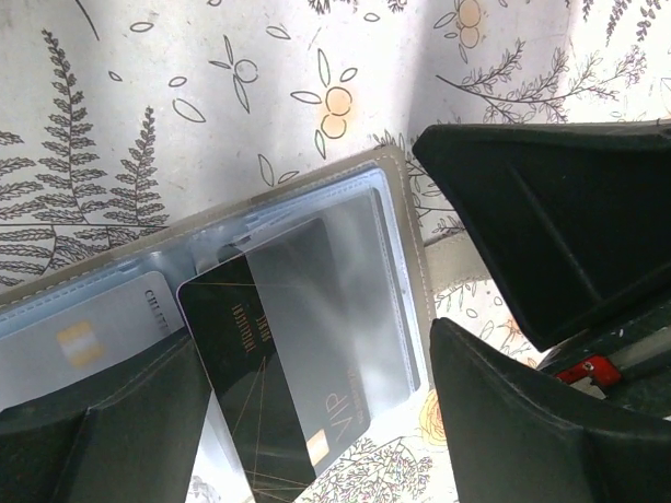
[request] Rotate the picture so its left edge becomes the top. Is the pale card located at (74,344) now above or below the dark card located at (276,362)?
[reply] above
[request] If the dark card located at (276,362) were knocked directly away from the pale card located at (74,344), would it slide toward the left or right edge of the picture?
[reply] right
